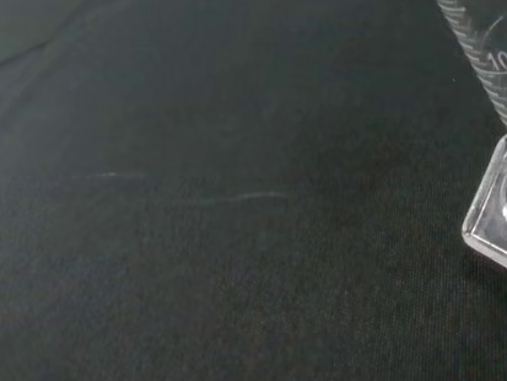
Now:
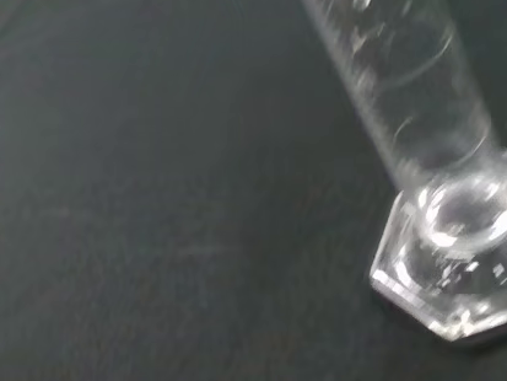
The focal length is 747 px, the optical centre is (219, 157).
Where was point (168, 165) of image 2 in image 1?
[226, 118]
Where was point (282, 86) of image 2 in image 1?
[356, 30]
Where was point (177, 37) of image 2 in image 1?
[240, 2]
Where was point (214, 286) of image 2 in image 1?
[273, 230]
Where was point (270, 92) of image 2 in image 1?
[342, 38]
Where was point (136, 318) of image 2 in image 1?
[185, 268]
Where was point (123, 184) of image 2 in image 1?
[177, 141]
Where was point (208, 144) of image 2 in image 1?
[270, 94]
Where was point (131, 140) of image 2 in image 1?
[188, 100]
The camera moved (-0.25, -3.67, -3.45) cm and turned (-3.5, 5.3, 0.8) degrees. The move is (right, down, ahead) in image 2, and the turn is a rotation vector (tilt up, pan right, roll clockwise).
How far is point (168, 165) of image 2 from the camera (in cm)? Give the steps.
Same point in image 1: (226, 118)
Lens distortion: small
Without the rotation = (226, 118) rotated by (3.5, -5.3, -0.8) degrees = (156, 72)
Shift in y = 72 − 165 = -93 px
Pixels from centre = 72 − 157 = -85 px
Depth = (focal length × move down − pixels from centre × move ahead) ÷ shift = (747 × (-3.67) − (-85) × (-3.45)) ÷ (-93) = (-2741.49 − 293.25) ÷ (-93) = -3034.74 ÷ (-93) = 32.6 cm
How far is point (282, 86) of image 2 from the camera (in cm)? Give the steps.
Same point in image 1: (356, 30)
Lens distortion: small
Without the rotation = (356, 30) rotated by (3.5, -5.3, -0.8) degrees = (285, -17)
Shift in y = -17 − 86 = -103 px
Pixels from centre = -17 − 157 = -174 px
Depth = (focal length × move down − pixels from centre × move ahead) ÷ shift = (747 × (-3.67) − (-174) × (-3.45)) ÷ (-103) = (-2741.49 − 600.3) ÷ (-103) = -3341.79 ÷ (-103) = 32.4 cm
